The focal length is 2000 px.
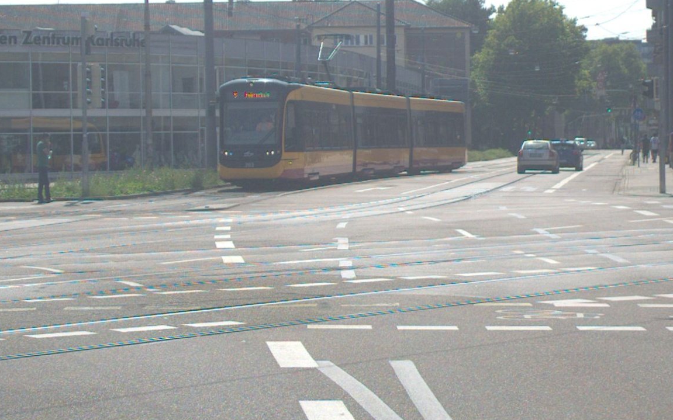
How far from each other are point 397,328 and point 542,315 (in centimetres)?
156

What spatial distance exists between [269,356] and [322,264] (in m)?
9.24

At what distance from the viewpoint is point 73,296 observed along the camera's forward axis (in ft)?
61.0

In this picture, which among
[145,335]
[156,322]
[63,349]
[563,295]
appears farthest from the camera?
[563,295]

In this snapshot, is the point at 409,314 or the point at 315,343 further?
the point at 409,314

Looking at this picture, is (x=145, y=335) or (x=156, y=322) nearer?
(x=145, y=335)

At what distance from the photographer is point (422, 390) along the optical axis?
11.9 m

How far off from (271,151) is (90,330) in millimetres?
45203

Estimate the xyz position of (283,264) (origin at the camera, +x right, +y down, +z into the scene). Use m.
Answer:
(-0.61, 0.63, 22.94)

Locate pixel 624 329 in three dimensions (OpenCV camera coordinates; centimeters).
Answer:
(223, 92, 1553)

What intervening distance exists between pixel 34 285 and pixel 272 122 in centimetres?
4214

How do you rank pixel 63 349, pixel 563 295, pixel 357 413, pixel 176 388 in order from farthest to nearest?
pixel 563 295 > pixel 63 349 > pixel 176 388 > pixel 357 413

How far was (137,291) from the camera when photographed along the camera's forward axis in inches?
763

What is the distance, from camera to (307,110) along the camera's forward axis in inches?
2436

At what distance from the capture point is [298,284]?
65.9ft

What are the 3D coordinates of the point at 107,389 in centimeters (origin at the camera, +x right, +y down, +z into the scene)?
(-136, 107, 1196)

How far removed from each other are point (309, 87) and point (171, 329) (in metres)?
46.4

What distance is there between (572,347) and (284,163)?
1826 inches

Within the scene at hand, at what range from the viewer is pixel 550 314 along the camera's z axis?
16.5 meters

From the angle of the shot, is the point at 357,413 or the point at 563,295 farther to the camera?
the point at 563,295

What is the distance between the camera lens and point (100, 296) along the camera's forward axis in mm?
18616

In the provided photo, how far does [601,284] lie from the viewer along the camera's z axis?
1938 centimetres

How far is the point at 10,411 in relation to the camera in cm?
1114
